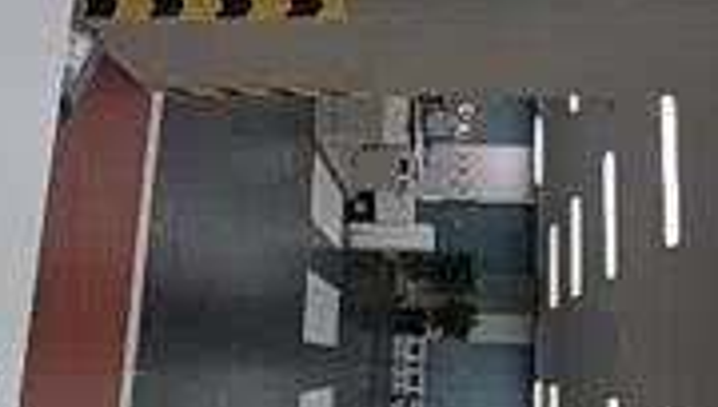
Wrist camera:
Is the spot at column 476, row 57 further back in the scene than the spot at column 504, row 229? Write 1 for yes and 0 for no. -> 0
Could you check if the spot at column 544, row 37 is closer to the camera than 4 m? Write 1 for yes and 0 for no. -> 1
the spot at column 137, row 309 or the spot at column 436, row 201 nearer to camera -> the spot at column 137, row 309
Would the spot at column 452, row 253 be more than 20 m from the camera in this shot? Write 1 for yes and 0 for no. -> 0
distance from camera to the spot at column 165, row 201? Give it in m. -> 3.38 m
